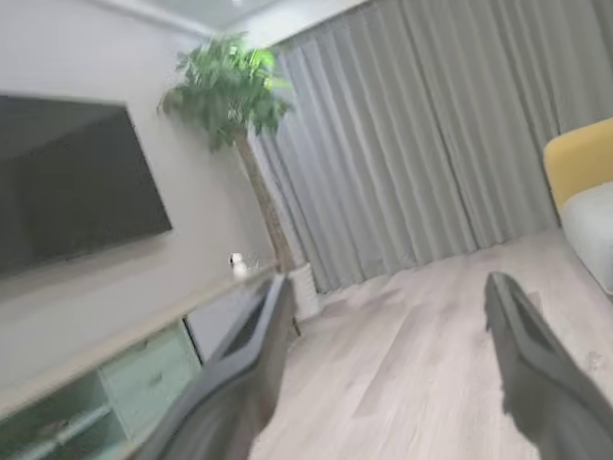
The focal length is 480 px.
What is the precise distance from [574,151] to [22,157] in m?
2.652

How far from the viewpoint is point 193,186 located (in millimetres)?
3171

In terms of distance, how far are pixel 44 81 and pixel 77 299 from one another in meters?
1.024

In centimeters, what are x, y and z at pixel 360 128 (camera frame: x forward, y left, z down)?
(385.9, -44.3, -80.6)

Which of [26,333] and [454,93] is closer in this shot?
[26,333]

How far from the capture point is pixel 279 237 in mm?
3539

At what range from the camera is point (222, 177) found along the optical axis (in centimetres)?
345.9

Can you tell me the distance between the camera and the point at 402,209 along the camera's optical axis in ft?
12.585

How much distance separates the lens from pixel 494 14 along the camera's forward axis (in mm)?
3385

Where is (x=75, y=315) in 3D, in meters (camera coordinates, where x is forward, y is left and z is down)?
(2.212, 0.974, 0.370)

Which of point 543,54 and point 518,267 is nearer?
point 518,267

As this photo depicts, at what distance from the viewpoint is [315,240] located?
4155 mm

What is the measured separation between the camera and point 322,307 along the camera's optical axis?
142.59 inches

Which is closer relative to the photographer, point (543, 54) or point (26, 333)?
point (26, 333)

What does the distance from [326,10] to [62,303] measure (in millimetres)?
2747

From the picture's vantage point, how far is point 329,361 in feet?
7.836

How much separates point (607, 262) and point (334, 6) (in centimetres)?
292.7

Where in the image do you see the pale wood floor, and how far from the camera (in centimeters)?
(387, 408), 165.4 centimeters
